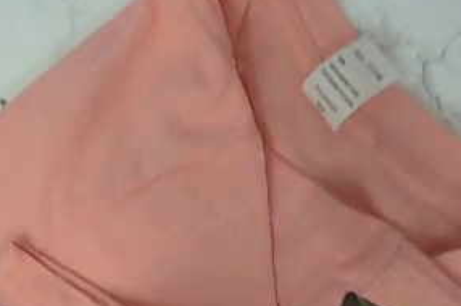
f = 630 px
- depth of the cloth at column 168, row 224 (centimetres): 30
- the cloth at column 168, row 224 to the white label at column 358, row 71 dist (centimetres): 11
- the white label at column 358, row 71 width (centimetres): 3
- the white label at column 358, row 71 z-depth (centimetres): 27
